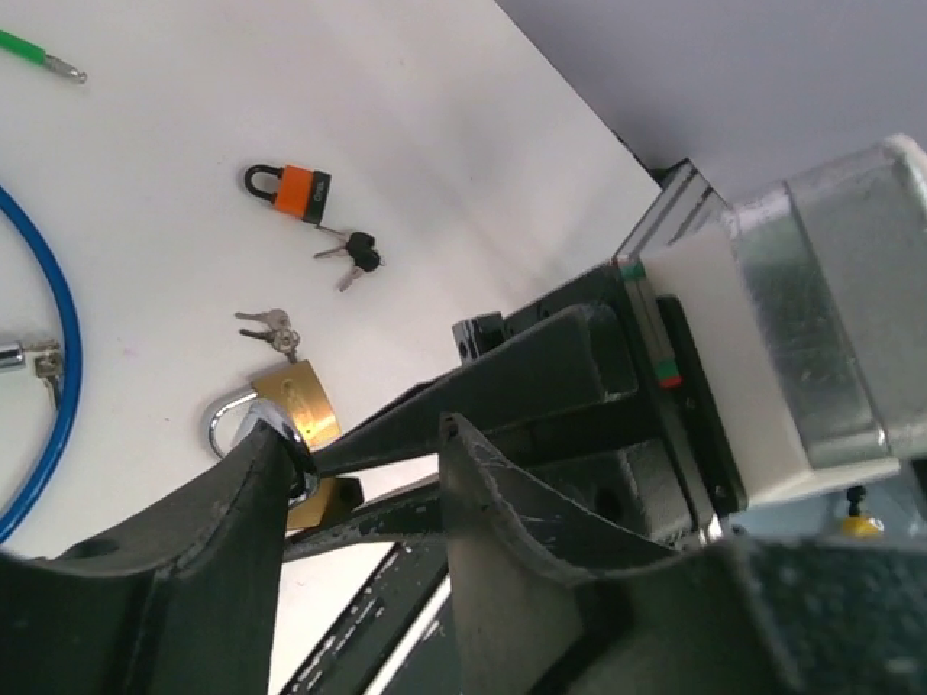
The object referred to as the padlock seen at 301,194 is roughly 74 mm long.
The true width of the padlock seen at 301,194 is 41 mm.
